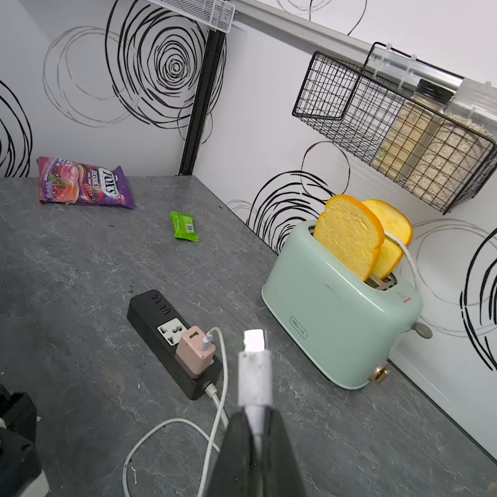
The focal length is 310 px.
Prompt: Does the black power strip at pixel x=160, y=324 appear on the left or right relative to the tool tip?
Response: Left

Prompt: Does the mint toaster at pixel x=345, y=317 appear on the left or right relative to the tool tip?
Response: Right

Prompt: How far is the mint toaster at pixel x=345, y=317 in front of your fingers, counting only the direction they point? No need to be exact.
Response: 12 inches

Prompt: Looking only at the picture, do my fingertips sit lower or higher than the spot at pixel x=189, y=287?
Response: Lower

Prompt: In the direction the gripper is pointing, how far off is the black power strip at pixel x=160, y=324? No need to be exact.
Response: 11 inches

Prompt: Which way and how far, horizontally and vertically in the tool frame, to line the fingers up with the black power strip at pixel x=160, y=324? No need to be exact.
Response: Left by 5 inches; down by 7 inches

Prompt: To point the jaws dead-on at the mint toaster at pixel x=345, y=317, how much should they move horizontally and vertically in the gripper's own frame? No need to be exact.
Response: Right by 5 inches; down by 7 inches

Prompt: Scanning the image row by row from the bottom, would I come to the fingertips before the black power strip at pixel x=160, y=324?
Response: Yes

